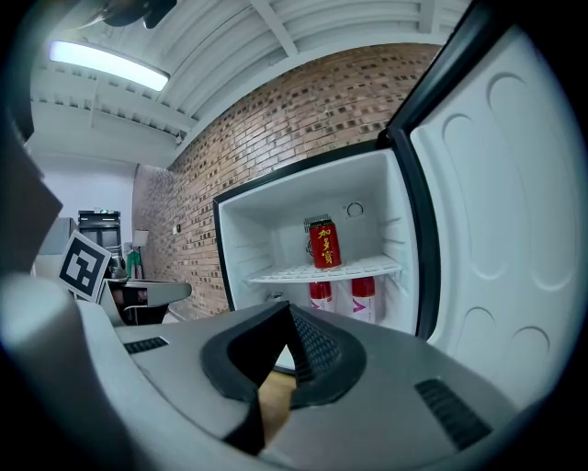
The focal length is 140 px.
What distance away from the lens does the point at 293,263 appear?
470 millimetres

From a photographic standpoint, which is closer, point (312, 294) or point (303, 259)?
point (312, 294)

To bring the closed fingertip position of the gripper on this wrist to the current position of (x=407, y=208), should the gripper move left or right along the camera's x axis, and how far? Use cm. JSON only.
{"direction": "right", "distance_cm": 17.5}

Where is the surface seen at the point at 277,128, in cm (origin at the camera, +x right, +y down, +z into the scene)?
(-11.6, -70.6, 80.5)

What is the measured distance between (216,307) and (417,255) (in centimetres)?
152.6

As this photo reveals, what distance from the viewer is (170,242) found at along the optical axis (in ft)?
5.03

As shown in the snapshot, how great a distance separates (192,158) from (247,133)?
0.83 m

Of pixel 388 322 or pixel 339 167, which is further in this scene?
pixel 388 322

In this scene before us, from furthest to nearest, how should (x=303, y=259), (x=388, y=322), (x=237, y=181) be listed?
(x=237, y=181)
(x=303, y=259)
(x=388, y=322)

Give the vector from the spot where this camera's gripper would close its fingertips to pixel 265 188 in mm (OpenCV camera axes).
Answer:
(-48, -141, 156)

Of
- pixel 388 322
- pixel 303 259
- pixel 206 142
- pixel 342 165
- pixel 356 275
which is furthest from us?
pixel 206 142

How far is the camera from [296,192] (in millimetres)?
312

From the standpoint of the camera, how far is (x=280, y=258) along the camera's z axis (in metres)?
0.49

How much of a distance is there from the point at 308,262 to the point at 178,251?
1774 millimetres

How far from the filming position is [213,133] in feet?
3.50

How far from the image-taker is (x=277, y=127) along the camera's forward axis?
80.3 centimetres

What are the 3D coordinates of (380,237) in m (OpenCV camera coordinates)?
(0.240, 0.014, 0.348)

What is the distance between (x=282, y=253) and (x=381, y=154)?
405 mm

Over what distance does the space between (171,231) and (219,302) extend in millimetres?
1213

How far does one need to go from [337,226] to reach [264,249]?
24.5 centimetres

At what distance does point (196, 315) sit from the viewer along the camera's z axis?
4.451 feet

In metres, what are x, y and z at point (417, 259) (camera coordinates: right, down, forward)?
(0.186, 0.041, 0.167)

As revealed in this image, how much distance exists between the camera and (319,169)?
0.22 metres

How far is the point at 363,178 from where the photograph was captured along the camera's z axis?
26.1cm

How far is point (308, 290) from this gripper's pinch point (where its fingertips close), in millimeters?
356

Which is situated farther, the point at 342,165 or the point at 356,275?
the point at 356,275

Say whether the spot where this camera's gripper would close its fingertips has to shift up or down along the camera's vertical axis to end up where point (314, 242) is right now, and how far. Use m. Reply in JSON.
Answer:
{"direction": "up", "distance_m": 0.031}
